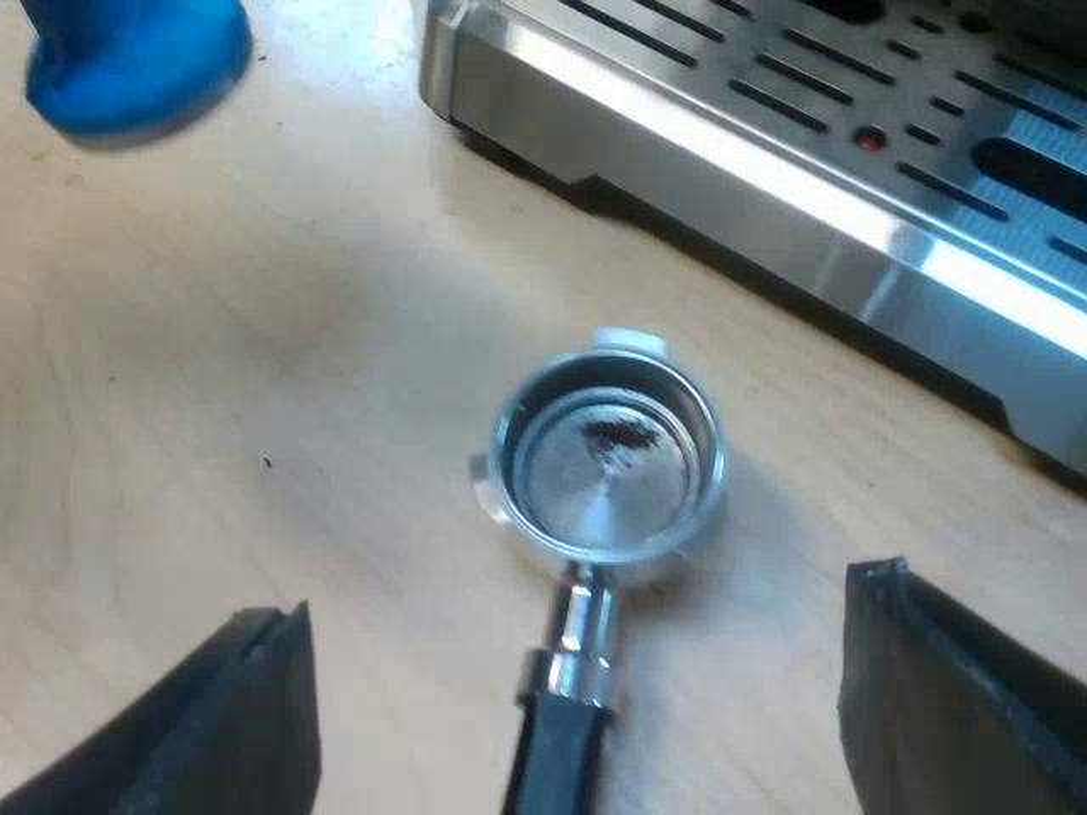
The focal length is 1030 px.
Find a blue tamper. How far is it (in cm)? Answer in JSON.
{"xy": [128, 60], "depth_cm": 22.4}
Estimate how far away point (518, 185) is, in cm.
39.3
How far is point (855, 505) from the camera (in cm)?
32.1
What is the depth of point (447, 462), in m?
0.33
